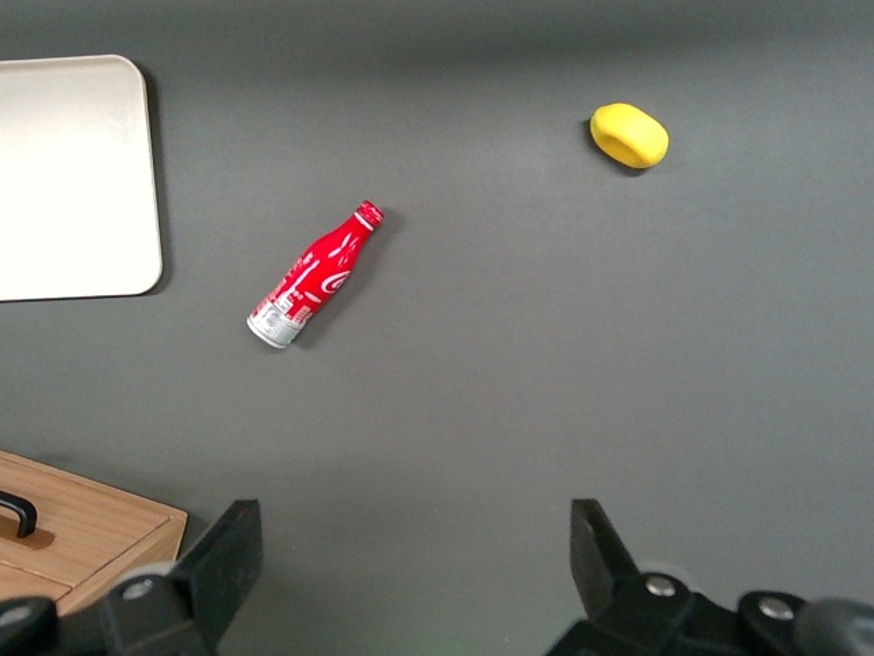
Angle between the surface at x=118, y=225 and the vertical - 90 deg
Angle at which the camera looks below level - 84 deg
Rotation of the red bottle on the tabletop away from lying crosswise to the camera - 47 deg
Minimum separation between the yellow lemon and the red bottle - 0.235 metres
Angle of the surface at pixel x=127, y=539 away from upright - 1 deg
